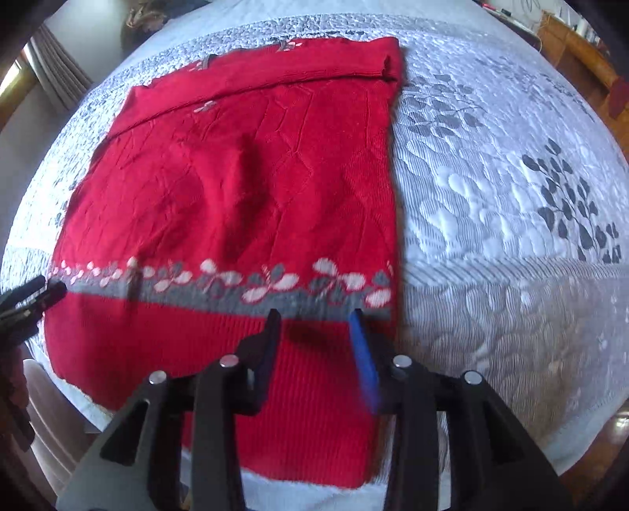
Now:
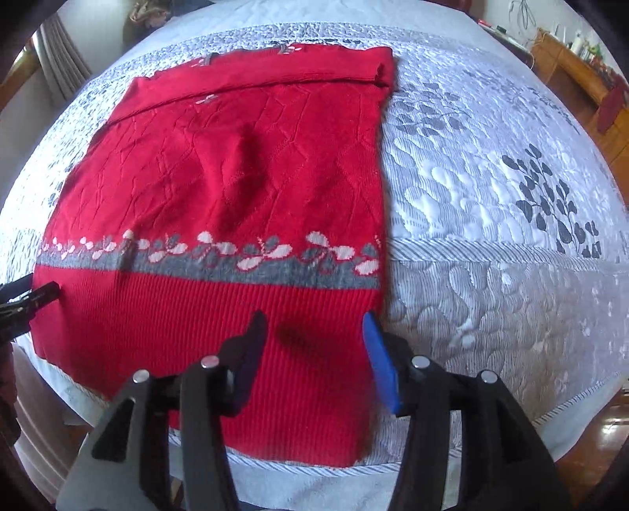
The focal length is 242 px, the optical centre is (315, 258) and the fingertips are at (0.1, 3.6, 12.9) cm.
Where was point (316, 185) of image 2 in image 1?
[322, 203]
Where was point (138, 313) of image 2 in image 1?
[148, 343]
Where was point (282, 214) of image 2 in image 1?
[287, 238]
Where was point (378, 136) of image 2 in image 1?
[389, 141]
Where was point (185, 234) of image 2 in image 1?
[188, 262]
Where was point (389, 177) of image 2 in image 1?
[402, 188]
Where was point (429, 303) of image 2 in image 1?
[443, 330]
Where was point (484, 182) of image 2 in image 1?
[505, 189]
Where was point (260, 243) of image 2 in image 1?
[265, 272]
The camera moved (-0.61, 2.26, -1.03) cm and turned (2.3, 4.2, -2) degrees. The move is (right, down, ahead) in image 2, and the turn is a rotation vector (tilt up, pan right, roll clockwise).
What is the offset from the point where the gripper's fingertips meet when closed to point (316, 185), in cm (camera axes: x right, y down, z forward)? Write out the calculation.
Same point in image 1: (322, 203)
Lens distortion: small
With the camera's turn undone = (322, 203) rotated by (-2.3, -4.2, 2) degrees = (306, 213)
Disparity in y = 213 - 185 = 28 px
Pixels from centre = 213 - 258 = -45 px
Depth = (focal length · move down - pixels from centre · move ahead) / disparity = (242 · 2.26 - (-45) · (-1.03)) / 28 = (546.92 - 46.35) / 28 = 500.57 / 28 = 17.9 cm
Right of the camera ≈ 0.0 cm
Down from the camera ≈ -5.6 cm
From the fingertips = (right, down, depth) - fingertips = (0.0, -5.6, 17.9) - (0.1, 3.6, 12.9) = (-0.1, -9.2, 5.0) cm
Would closing now pinch that exact spot? no
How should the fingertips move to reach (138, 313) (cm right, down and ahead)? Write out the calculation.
Same point in image 1: (148, 343)
Lens distortion: too large to triangulate
Estimated depth ≈ 13.5 cm
Right of the camera ≈ -12.6 cm
Down from the camera ≈ 3.9 cm
From the fingertips = (right, down, depth) - fingertips = (-12.6, 3.9, 13.5) - (0.1, 3.6, 12.9) = (-12.7, 0.3, 0.6) cm
Would closing now pinch that exact spot? no
